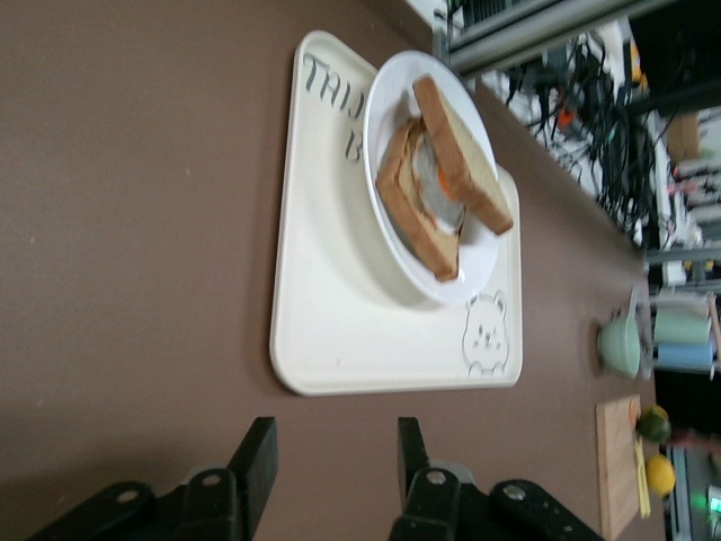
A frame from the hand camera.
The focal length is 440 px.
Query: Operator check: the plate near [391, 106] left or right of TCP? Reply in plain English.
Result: In the photo, the plate near [391, 106] is found to the right of the gripper.
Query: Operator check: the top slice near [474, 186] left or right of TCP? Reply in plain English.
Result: In the photo, the top slice near [474, 186] is found to the right of the gripper.
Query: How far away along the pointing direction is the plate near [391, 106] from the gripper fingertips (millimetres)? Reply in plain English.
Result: The gripper's remaining advance to be level with the plate near [391, 106] is 234 mm.
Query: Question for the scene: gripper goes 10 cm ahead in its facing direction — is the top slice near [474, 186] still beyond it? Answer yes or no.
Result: yes
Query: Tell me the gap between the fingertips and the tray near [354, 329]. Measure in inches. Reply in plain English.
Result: From the end effector fingertips to the tray near [354, 329] it is 6.9 in.
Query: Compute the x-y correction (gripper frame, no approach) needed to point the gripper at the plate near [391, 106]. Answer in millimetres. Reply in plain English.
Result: In the gripper's frame, pointing the fingers straight at the plate near [391, 106] calls for a shift of 34 mm to the right and 190 mm up.
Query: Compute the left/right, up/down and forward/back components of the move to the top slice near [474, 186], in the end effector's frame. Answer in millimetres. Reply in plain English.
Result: Using the gripper's own axes, the move from the fingertips to the top slice near [474, 186] is 100 mm to the right, 117 mm up and 202 mm forward.
